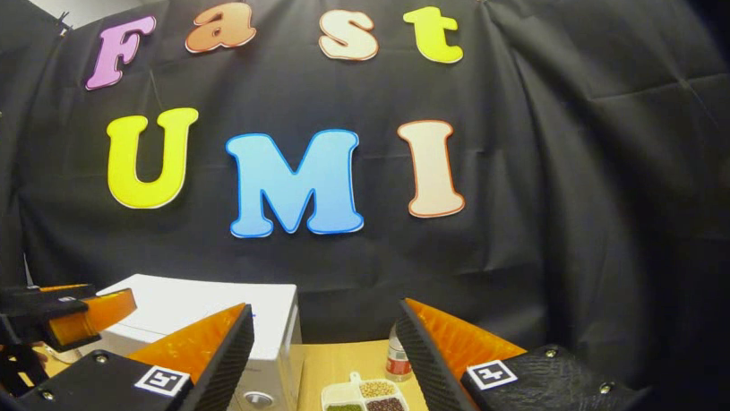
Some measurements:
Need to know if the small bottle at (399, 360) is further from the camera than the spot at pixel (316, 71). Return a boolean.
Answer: False
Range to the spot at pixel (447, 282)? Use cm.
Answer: 80 centimetres.
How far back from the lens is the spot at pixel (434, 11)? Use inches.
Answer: 32 inches.
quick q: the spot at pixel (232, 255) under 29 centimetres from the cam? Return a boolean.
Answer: False
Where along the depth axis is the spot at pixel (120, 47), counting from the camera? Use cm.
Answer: 56 centimetres.
